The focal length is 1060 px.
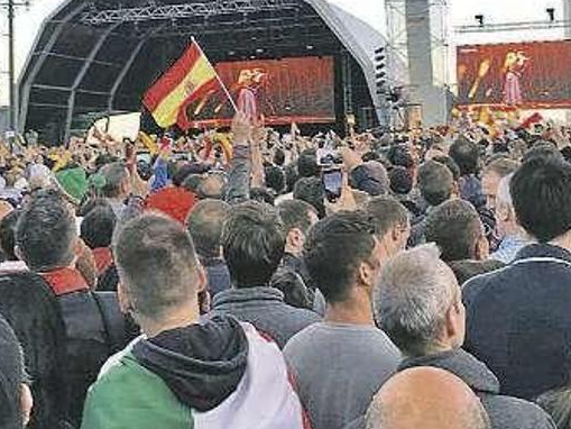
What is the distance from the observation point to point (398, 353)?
3396mm

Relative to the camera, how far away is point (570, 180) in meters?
4.05

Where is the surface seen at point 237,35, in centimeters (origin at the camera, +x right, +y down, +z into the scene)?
(-173, -641, 3807)

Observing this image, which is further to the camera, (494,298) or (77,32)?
(77,32)

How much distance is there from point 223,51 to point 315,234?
36.3 meters

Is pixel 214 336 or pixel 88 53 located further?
pixel 88 53

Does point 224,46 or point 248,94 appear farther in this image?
point 224,46

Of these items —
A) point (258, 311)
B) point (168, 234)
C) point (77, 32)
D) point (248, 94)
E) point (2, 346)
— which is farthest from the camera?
point (77, 32)

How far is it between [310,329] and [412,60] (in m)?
26.6

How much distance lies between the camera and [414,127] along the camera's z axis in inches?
958

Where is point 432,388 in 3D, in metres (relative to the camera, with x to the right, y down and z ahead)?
(0.28, 0.33, 2.00)

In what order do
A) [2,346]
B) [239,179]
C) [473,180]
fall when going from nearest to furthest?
[2,346] → [239,179] → [473,180]

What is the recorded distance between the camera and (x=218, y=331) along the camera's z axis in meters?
2.94

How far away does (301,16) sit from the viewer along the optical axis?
35.1m

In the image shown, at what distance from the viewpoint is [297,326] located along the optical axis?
147 inches

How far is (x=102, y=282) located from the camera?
198 inches

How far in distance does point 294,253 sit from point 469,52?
3470 centimetres

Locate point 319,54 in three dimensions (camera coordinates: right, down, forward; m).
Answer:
(1.23, -5.83, 38.77)

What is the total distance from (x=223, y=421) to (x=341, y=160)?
6.11 meters

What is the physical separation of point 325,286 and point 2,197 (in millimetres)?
6165

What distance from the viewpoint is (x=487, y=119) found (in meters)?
24.3

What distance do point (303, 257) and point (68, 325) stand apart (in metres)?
0.94

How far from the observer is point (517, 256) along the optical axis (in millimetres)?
3843
